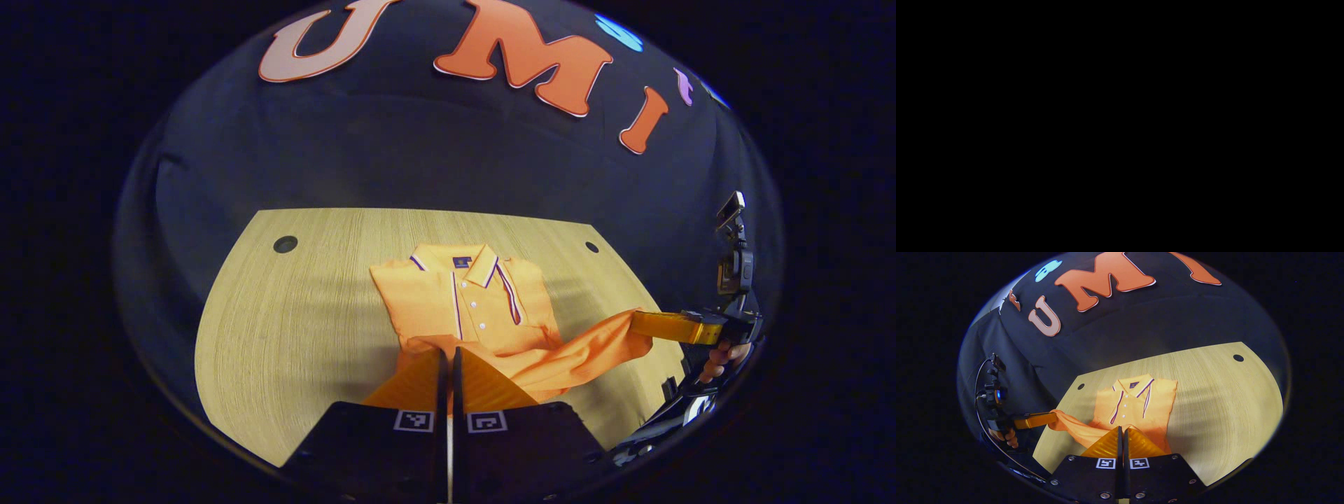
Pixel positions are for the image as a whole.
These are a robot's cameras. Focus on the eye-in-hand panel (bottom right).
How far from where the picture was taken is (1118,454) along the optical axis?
80 mm

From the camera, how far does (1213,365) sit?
1.037 ft

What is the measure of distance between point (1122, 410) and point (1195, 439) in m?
0.243

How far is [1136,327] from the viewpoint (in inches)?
16.79

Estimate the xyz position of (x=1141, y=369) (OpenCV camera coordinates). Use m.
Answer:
(0.096, -0.061, 0.511)

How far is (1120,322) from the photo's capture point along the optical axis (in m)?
0.421

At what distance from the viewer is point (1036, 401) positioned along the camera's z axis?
0.678m

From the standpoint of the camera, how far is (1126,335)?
18.54 inches

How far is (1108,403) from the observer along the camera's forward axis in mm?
401

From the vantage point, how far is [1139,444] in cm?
9.6

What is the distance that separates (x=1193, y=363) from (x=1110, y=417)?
1.298 ft

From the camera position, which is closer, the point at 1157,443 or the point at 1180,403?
the point at 1157,443

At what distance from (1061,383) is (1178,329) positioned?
2.924 feet

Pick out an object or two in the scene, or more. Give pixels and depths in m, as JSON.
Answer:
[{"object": "shirt", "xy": [1141, 404], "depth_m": 0.342}]

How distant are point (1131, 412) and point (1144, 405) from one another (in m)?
0.048

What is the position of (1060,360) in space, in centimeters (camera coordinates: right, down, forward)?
(-43.2, -16.6, 71.4)

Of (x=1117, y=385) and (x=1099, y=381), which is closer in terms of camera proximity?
(x=1117, y=385)

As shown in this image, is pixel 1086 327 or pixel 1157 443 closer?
pixel 1157 443
